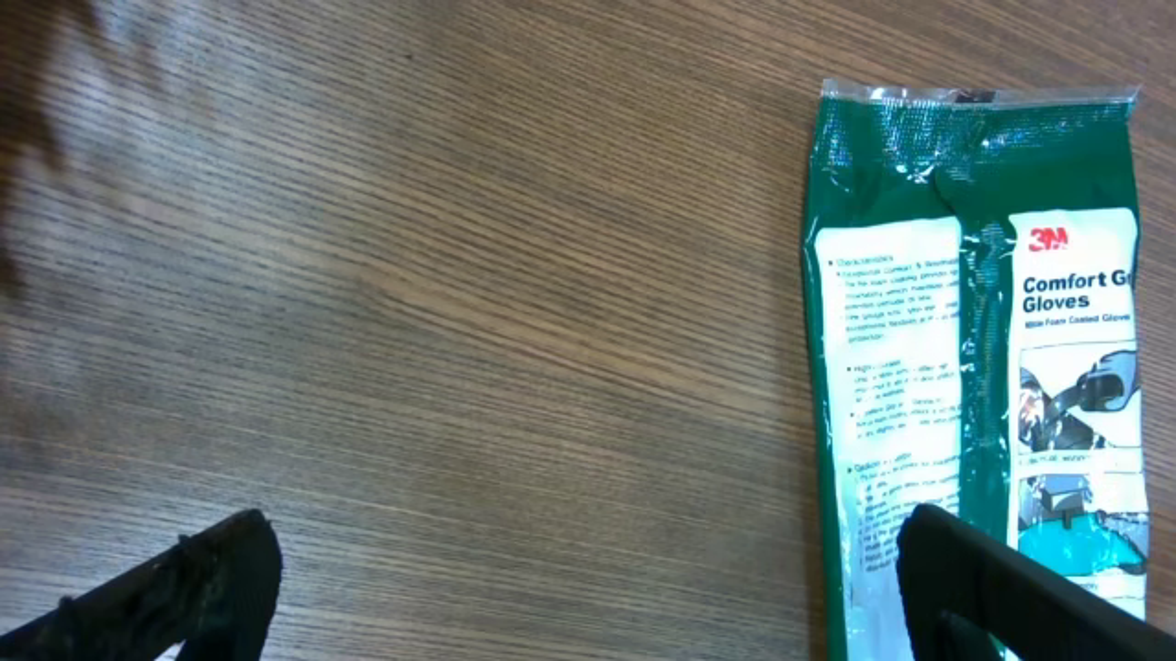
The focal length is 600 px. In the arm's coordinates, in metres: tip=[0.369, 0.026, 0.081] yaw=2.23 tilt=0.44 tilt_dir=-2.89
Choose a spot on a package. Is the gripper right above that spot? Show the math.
Package: at (974, 212)
Where the gripper would land: (531, 423)
Gap right in the picture: about 0.150 m
Gap up in the picture: about 0.070 m
Picture right, in the arm's axes = (cos(yaw), sin(yaw)) = (cos(2.23), sin(2.23)) = (-0.612, 0.790)
Picture up, in the arm's axes = (-sin(yaw), cos(yaw)) = (-0.790, -0.612)
Move = gap right * picture right + gap up * picture up = 0.150 * (-0.612, 0.790) + 0.070 * (-0.790, -0.612) = (-0.147, 0.076) m
Goal = tip + move = (0.369, 0.026) + (-0.147, 0.076) = (0.222, 0.102) m
Distance to move = sqrt((-0.147)^2 + 0.076^2) = 0.165 m
Lined up (within 0.02 m)? 0.165 >= 0.02, so no
